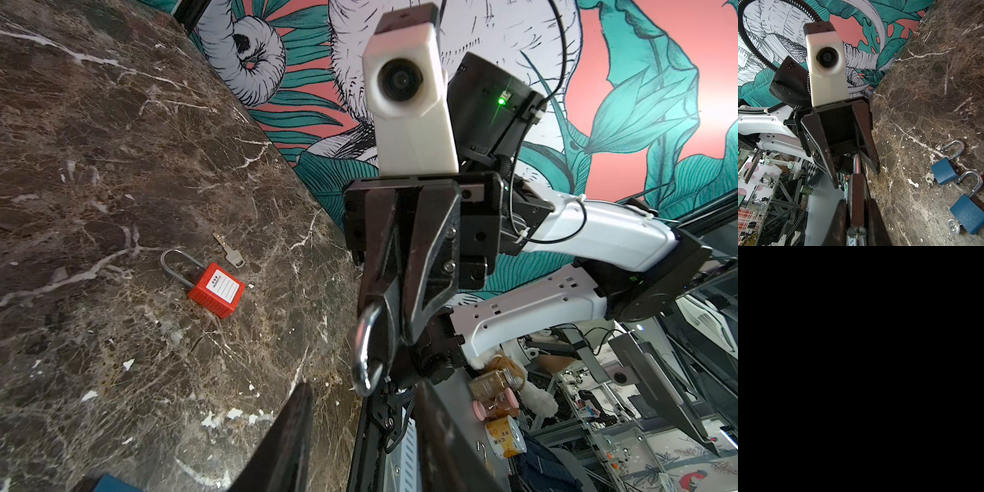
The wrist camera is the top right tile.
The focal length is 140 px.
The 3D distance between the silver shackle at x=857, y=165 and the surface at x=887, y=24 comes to 68 cm.
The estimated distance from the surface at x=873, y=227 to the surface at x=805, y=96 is 21 cm.
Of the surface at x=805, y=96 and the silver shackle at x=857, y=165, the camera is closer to the silver shackle at x=857, y=165.
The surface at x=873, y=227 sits 6 cm from the camera.
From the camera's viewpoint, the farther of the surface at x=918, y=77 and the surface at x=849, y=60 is the surface at x=849, y=60.
